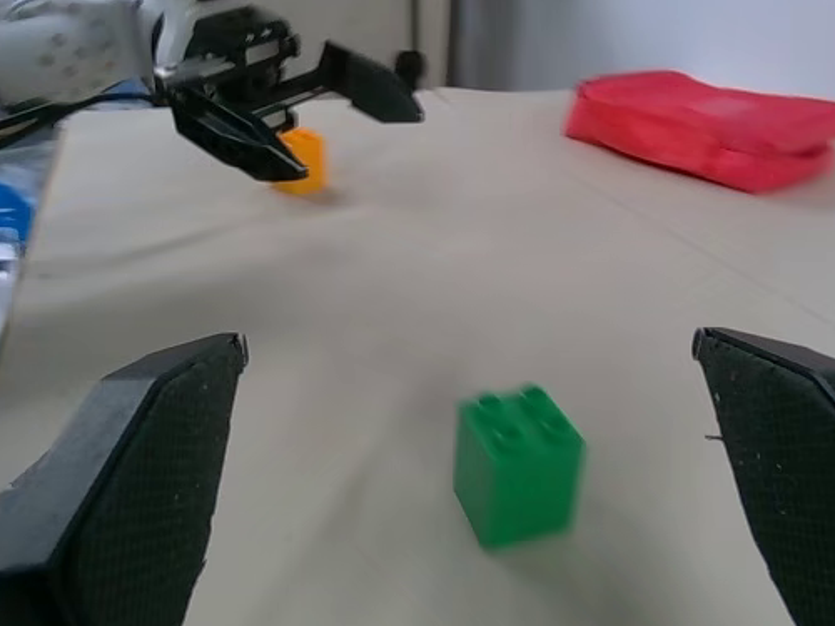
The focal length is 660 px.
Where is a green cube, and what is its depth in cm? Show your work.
Position in the image: (516, 443)
Opposite edges: (501, 395), (536, 536)
Apparent span = sqrt((536 - 501)^2 + (536 - 395)^2) = 145 px
Real span ≈ 4.6 cm
Distance = focal length * real span / apparent span = 660 * 4.6 / 145 = 20.9 cm
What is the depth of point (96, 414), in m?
0.070
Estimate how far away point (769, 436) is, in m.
0.082
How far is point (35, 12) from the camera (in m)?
0.314
